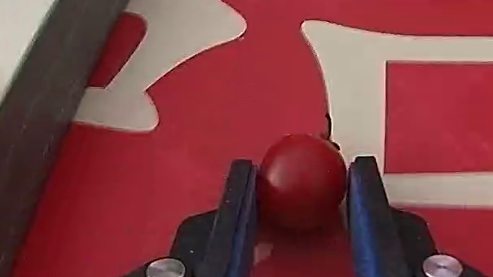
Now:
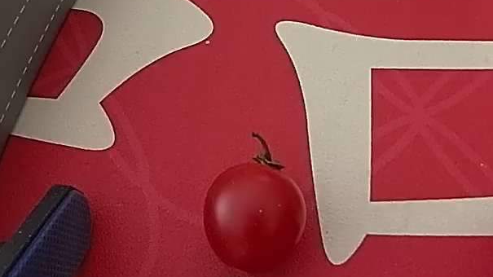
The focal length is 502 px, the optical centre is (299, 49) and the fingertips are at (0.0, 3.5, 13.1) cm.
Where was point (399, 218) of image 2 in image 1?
[410, 190]
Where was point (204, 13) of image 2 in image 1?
[238, 14]
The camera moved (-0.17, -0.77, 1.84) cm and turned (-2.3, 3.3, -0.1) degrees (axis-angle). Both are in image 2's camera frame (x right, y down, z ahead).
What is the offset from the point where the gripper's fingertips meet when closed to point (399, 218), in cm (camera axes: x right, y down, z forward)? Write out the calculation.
Same point in image 1: (410, 190)
Lens distortion: noticeable, but triangulation still works here
Without the rotation = (410, 190) rotated by (2.3, -3.3, 0.1) degrees = (379, 167)
Shift in y = 167 - 218 = -51 px
Pixels from centre = 167 - 49 = 118 px
Depth = (focal length * move down - pixels from centre * move ahead) / shift = (502 * (-0.77) - 118 * 1.84) / (-51) = (-386.54 - 217.12) / (-51) = -603.66 / (-51) = 11.8 cm
Right of the camera ~ 2.5 cm
Down from the camera ~ 4.2 cm
Offset = (right, down, depth) - fingertips = (2.5, 4.2, 11.8) - (0.0, 3.5, 13.1) = (2.5, 0.7, -1.3) cm
Is that point where the fingertips would close? maybe
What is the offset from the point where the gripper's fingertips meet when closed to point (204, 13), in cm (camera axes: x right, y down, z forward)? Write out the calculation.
Same point in image 1: (238, 14)
Lens distortion: small
Without the rotation = (238, 14) rotated by (2.3, -3.3, 0.1) degrees = (208, -7)
Shift in y = -7 - 13 = -20 px
Pixels from centre = -7 - 49 = -56 px
Depth = (focal length * move down - pixels from centre * move ahead) / shift = (502 * (-0.77) - (-56) * 1.84) / (-20) = (-386.54 - (-103.04)) / (-20) = -283.5 / (-20) = 14.2 cm
Right of the camera = (x - centre x) * depth / focal length = (204 - 299) * 14.2 / 502 = -2.7 cm
Down from the camera = (y - centre y) * depth / focal length = (13 - 49) * 14.2 / 502 = -1.0 cm
Offset = (right, down, depth) - fingertips = (-2.7, -1.0, 14.2) - (0.0, 3.5, 13.1) = (-2.7, -4.5, 1.1) cm
Is that point where the fingertips would close? no
